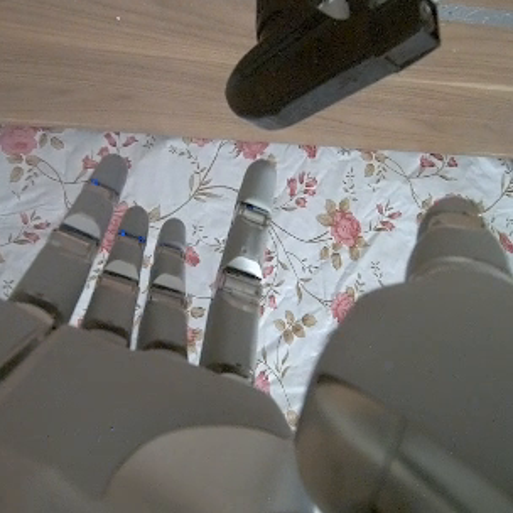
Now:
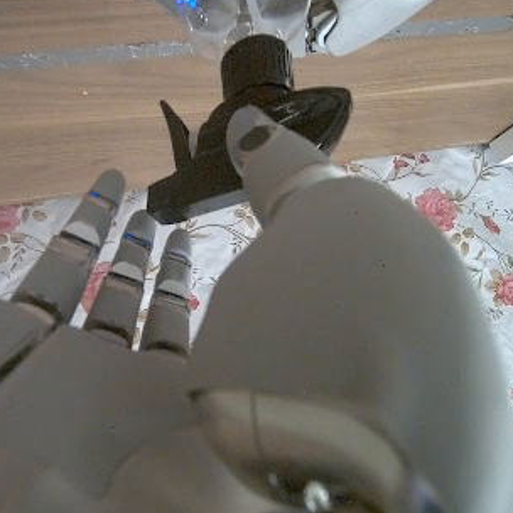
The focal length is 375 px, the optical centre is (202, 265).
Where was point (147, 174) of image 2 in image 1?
[168, 121]
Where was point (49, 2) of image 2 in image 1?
out of view
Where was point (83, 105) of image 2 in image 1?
[114, 31]
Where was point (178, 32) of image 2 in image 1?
out of view
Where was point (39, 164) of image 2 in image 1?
[63, 88]
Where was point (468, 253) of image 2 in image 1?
hidden
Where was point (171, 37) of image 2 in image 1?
out of view
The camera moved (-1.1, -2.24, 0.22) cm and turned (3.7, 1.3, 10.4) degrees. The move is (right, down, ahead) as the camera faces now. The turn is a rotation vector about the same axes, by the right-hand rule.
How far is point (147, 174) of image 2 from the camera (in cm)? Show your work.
In image 1: (168, 121)
Lens distortion: small, but non-square pixels can throw off triangulation
Depth by eye ≈ 57.8 cm
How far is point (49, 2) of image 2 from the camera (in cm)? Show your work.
In image 1: out of view, so can't triangulate
Depth by eye ≈ 30.5 cm
